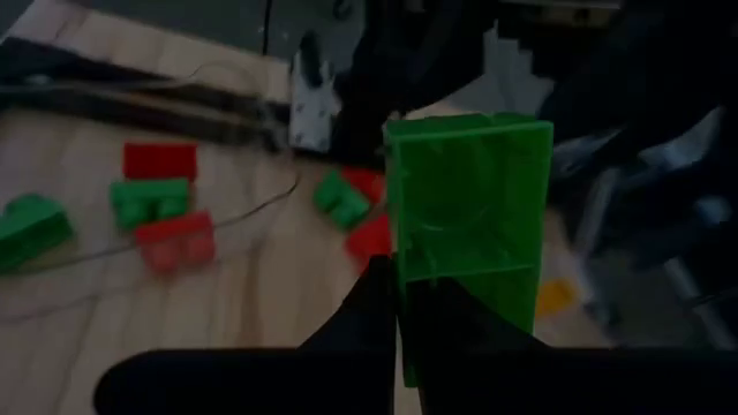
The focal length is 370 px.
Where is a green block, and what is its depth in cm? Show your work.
Location: (150, 201)
Endpoints: (149, 179), (152, 221)
Span in the image = √((152 - 149)² + (221 - 179)²) = 42 px
Actual span ≈ 3.8 cm
Depth = focal length · actual span / span in the image = 370 · 3.8 / 42 = 33.5 cm
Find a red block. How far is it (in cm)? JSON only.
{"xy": [152, 160], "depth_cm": 34.9}
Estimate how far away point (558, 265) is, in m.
0.526
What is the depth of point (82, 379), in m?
0.275
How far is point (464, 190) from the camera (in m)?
0.102
